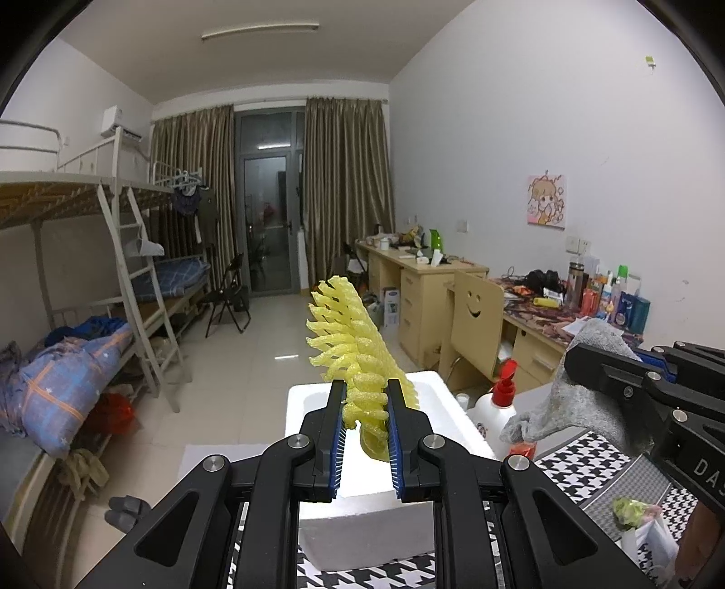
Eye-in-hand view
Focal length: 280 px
(1) Could you tell me how far apart pixel (218, 365) and pixel (232, 234) really are? Use m. Reply in plain English.
Solution: They're about 1.95 metres apart.
(2) How far is pixel (350, 260) from pixel (431, 415)? Use m. Reply in plain English.
Solution: Estimated: 2.93 metres.
(3) Find which of pixel (218, 365) and pixel (232, 234) lies farther from the camera. Reply in plain English.
Solution: Pixel (232, 234) is further away.
(4) How far is pixel (350, 260) from where the picture was taken? Use m. Reply in plain English.
Solution: Approximately 3.12 metres.
(5) What's the z-distance of pixel (305, 90) from the camera? Use m. Reply in plain English.
Solution: Estimated at 2.76 metres.
(6) Work out how far pixel (461, 163) is from the camera's viewpoint. Use m. Reply in plain English.
Solution: About 1.97 metres.
(7) Checking: how far is pixel (276, 234) from my camera right now? Use m. Reply in plain English.
Solution: 3.53 metres from the camera.
